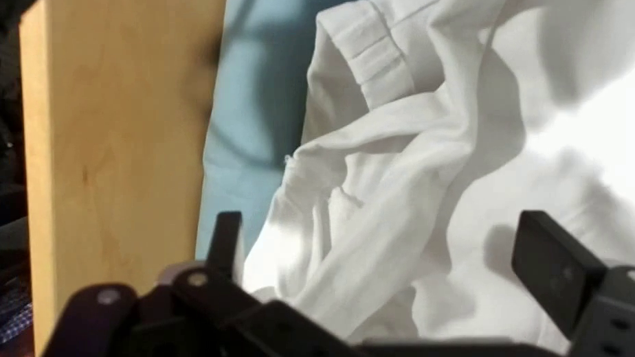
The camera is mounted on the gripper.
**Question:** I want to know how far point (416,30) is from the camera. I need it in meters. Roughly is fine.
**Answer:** 0.28

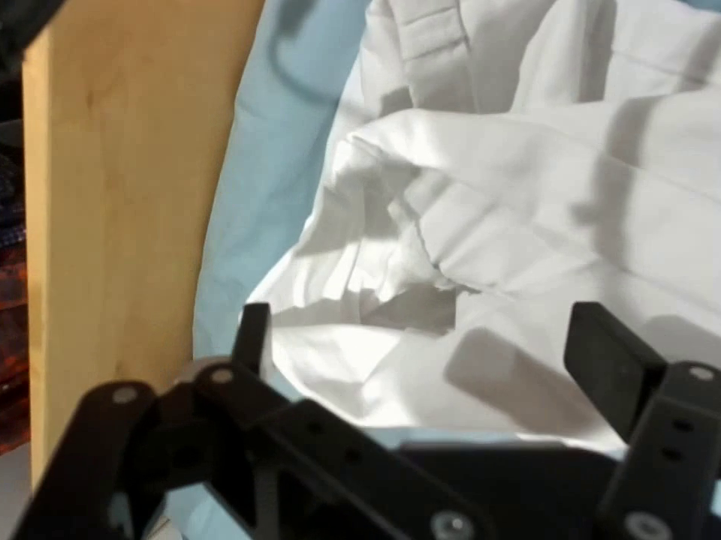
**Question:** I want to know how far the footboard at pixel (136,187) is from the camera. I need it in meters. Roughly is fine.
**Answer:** 0.33

